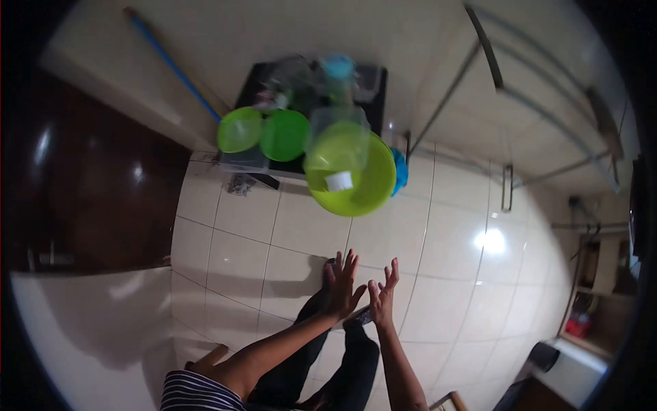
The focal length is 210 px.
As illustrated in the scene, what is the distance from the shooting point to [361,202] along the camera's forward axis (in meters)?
0.550

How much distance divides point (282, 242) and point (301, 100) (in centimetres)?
77.2

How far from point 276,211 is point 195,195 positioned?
1.970ft

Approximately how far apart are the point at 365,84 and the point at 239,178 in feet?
2.694

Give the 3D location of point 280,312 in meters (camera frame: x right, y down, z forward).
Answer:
(-0.257, 0.590, 1.076)

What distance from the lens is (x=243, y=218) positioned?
3.749 ft

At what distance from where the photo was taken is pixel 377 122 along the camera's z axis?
0.570 metres

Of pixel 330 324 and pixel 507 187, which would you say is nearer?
pixel 330 324

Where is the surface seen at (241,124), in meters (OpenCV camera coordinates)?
(-0.261, -0.259, 0.578)

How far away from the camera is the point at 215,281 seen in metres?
1.136

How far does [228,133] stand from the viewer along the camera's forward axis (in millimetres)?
582

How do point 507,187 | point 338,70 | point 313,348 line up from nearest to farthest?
point 338,70 < point 313,348 < point 507,187

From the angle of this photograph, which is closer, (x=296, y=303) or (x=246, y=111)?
(x=246, y=111)

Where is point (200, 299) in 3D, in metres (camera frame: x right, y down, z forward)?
(-0.842, 0.606, 1.132)

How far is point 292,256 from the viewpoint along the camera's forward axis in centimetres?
109.3

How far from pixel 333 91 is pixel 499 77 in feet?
1.251

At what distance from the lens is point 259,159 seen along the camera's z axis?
565 millimetres

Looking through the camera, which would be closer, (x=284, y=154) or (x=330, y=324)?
(x=330, y=324)

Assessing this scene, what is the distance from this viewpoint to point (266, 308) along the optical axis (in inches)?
42.60

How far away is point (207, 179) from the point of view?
47.32 inches

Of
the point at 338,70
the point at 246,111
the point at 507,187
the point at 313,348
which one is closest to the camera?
the point at 338,70

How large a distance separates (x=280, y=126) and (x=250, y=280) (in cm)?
89.4

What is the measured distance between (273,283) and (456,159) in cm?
124.3
